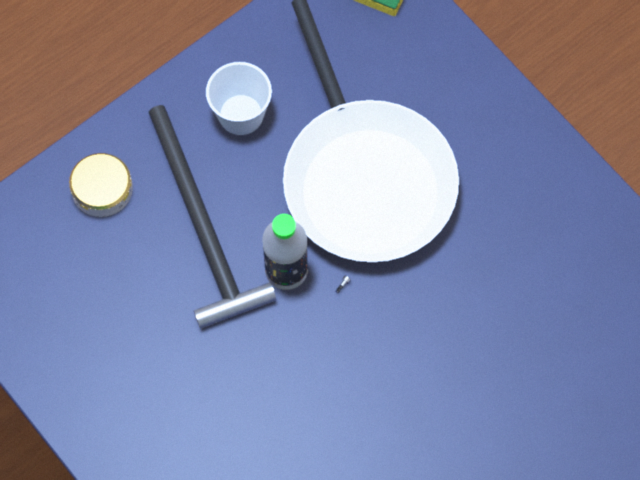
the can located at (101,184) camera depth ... 2.62 m.
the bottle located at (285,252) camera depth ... 2.49 m.
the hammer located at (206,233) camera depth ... 2.60 m.
